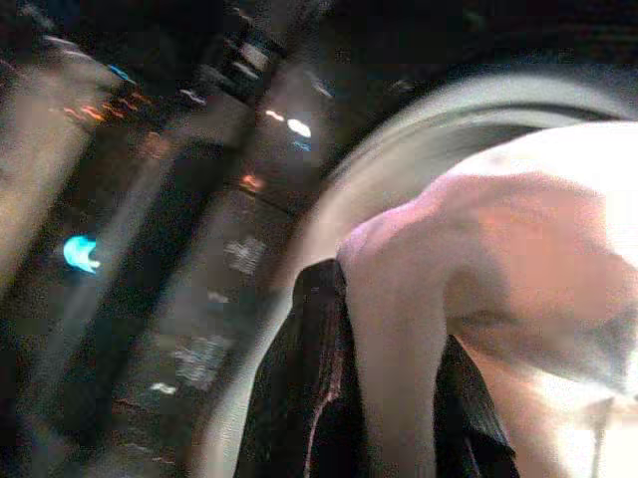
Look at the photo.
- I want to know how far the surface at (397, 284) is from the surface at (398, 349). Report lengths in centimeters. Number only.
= 1.1
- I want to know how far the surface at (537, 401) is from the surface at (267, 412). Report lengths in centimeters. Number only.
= 6.2
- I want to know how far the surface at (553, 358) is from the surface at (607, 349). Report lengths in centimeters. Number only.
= 1.0
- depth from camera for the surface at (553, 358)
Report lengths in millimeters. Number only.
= 82
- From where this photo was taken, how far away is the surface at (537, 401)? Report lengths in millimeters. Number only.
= 87
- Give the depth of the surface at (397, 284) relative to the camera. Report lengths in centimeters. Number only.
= 6.6
